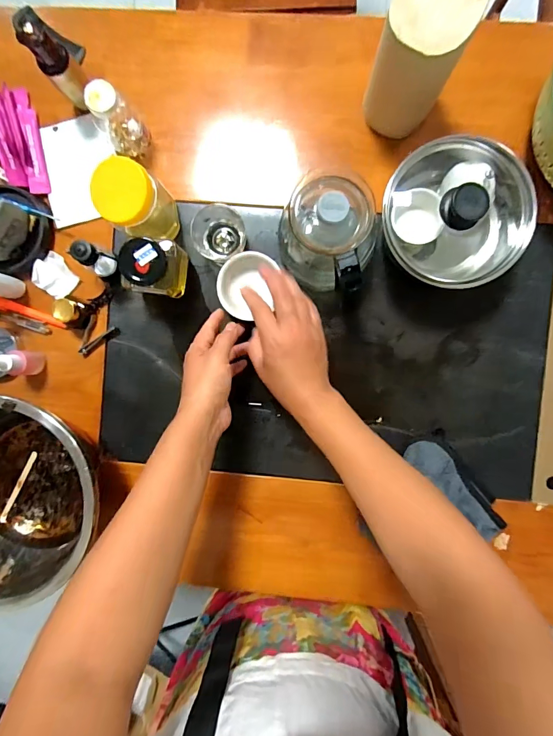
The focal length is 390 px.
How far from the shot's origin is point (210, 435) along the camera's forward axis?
39.9cm

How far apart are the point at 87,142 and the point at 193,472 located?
0.489 m

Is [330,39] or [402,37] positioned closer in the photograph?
[402,37]

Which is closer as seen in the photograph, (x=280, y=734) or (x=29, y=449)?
(x=280, y=734)

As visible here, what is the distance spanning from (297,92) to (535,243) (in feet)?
1.233

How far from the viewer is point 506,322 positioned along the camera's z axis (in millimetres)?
514

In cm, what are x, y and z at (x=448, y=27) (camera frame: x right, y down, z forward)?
(16.3, -32.2, 37.0)

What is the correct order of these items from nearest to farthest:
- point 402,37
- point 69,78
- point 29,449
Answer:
point 402,37
point 69,78
point 29,449

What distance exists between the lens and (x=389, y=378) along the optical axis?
537 millimetres

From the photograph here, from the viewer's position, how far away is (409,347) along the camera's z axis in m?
0.533

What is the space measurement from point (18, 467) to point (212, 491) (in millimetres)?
283

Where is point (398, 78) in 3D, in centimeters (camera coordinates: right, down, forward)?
(13.8, -32.8, 44.3)

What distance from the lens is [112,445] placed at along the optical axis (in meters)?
0.558

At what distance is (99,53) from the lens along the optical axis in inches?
21.08

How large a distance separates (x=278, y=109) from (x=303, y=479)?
510mm

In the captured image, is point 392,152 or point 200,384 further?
point 392,152

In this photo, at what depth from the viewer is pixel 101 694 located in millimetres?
272

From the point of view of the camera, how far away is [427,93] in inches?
17.84

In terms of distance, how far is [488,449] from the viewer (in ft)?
1.734

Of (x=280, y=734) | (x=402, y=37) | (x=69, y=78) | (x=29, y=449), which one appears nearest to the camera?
(x=280, y=734)

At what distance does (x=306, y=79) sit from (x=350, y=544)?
63.2 centimetres

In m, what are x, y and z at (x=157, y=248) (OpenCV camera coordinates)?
(-0.140, -0.140, 0.460)

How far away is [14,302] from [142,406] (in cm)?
23.0
